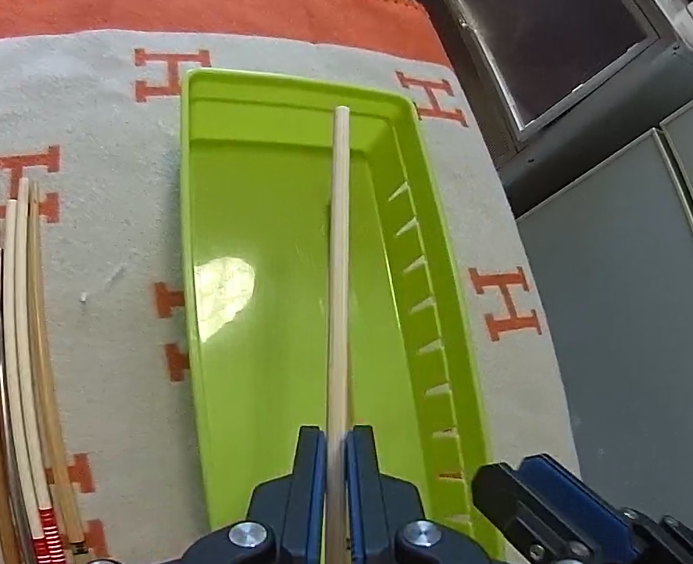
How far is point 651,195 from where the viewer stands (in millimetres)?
537

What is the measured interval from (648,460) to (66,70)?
746mm

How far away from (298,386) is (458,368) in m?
0.072

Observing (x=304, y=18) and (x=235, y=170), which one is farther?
(x=304, y=18)

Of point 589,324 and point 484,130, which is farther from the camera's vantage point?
point 484,130

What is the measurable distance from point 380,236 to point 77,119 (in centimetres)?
17.6

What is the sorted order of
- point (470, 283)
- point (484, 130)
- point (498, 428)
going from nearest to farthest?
1. point (498, 428)
2. point (470, 283)
3. point (484, 130)

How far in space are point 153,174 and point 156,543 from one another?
6.77 inches

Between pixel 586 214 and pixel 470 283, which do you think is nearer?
pixel 470 283

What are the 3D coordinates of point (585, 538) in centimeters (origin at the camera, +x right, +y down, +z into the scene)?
(7.2, 7.5, 11.6)

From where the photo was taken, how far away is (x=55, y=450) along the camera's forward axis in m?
0.160

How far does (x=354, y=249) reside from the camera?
0.250 metres

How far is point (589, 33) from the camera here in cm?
57.5

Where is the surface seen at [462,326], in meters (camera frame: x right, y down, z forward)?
(0.051, 0.019, 0.205)

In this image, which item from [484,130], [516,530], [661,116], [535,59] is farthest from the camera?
[484,130]

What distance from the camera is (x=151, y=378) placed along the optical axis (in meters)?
0.191

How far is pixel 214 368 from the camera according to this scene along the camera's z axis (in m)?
0.200

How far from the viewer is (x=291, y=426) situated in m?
0.206

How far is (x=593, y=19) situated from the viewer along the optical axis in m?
0.563

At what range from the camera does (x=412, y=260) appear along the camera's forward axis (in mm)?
237

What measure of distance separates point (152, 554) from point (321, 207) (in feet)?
0.611

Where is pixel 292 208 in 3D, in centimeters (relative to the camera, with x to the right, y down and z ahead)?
(-2.7, -3.8, 24.3)

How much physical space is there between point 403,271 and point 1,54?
268 millimetres
